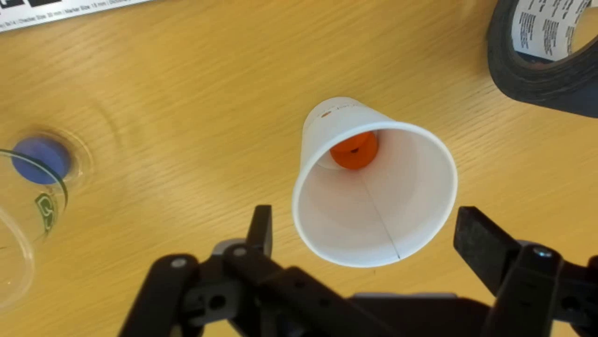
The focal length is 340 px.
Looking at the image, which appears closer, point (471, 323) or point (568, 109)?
point (471, 323)

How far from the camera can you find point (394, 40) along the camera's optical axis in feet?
0.821

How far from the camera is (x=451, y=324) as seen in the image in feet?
0.282

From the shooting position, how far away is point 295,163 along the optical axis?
0.949ft

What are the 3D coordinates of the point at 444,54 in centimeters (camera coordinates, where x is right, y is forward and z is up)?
(10.9, 25.8, 8.7)

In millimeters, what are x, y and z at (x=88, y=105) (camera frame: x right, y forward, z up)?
(-157, 254, 48)

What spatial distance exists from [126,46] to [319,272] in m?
0.259

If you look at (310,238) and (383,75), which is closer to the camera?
(310,238)

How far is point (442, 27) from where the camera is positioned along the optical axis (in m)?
0.249

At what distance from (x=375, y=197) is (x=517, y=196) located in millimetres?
174

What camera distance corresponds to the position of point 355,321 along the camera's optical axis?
7.6cm

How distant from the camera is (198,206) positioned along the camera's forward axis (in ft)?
0.986

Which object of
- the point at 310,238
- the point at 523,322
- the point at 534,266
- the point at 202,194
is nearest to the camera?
the point at 523,322

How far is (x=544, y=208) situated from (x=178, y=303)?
0.359 meters

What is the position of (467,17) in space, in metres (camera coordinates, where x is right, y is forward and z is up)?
(0.120, 0.247, 0.110)

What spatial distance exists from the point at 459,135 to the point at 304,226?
0.184 meters

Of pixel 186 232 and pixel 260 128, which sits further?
pixel 186 232

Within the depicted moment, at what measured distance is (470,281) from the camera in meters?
0.367

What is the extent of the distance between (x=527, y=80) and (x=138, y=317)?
0.756 feet

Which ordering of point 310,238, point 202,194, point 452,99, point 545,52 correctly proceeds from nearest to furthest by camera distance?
point 310,238
point 545,52
point 452,99
point 202,194

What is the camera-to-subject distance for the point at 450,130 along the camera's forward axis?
28.7cm

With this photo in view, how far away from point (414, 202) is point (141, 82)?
207 mm

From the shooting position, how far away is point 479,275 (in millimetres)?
139
